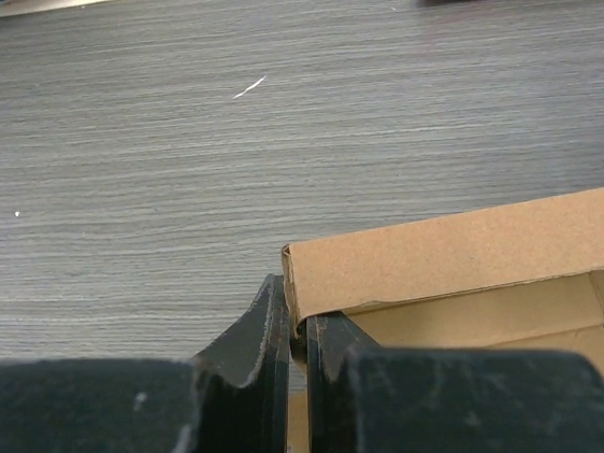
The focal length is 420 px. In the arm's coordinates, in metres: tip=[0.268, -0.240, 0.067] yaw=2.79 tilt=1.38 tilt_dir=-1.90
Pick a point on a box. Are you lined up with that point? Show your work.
Box: pixel (536, 273)
Going straight down, the gripper lands at: (297, 292)
Gap right in the picture ≈ 0.064 m
Gap up in the picture ≈ -0.013 m, ignoring height (the point only appears above the landing spot because of the viewpoint)
Picture right, in the arm's axes = (cos(yaw), sin(yaw)) = (cos(2.79), sin(2.79)) = (-0.939, 0.344)
Picture up, in the arm's axes = (-sin(yaw), cos(yaw)) = (-0.344, -0.939)
Move = gap right * picture right + gap up * picture up = 0.064 * (-0.939, 0.344) + (-0.013) * (-0.344, -0.939) = (-0.056, 0.034) m
Target = tip + move = (0.268, -0.240) + (-0.056, 0.034) = (0.212, -0.206) m
Length of the move = sqrt((-0.056)^2 + 0.034^2) = 0.066 m
Lined up (within 0.02 m)? 0.066 >= 0.02, so no
